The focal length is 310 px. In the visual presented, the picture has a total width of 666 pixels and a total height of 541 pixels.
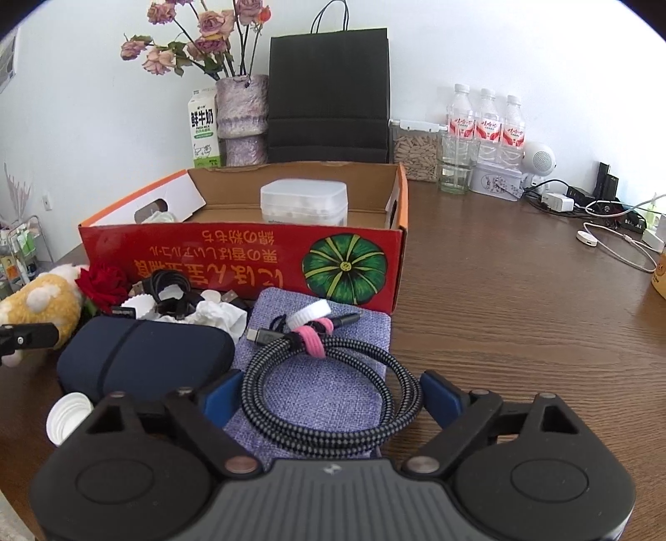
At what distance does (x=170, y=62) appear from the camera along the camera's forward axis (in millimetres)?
439

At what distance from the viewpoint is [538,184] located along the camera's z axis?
1.817 feet

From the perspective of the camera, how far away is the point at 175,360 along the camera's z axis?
153 millimetres

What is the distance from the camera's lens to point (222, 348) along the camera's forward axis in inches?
6.49

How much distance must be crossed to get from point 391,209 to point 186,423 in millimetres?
304

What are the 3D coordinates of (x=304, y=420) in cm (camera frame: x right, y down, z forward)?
(-1.5, 6.2, 15.2)

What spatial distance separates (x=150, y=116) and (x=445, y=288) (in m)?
0.965

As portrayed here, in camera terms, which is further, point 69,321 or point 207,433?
point 69,321

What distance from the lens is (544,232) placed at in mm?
393

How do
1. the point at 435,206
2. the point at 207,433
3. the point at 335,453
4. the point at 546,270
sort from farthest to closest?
the point at 435,206 > the point at 546,270 > the point at 335,453 > the point at 207,433

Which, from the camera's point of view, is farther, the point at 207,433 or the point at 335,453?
the point at 335,453

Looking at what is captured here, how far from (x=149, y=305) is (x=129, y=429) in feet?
0.615

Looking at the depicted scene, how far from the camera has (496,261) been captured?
310 millimetres

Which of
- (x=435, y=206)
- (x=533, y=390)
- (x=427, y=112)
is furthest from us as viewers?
(x=427, y=112)

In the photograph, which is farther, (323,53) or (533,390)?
(323,53)

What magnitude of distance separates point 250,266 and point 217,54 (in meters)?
0.588

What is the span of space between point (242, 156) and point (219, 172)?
0.261 m

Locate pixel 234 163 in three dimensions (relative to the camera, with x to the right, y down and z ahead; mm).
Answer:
(-231, -318, 643)

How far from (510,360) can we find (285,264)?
17.5 centimetres

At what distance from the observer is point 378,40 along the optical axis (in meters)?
0.424

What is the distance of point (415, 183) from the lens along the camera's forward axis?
1.859 feet

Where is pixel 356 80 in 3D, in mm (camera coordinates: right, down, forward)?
(43, -423, 486)

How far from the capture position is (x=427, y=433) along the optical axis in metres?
0.144
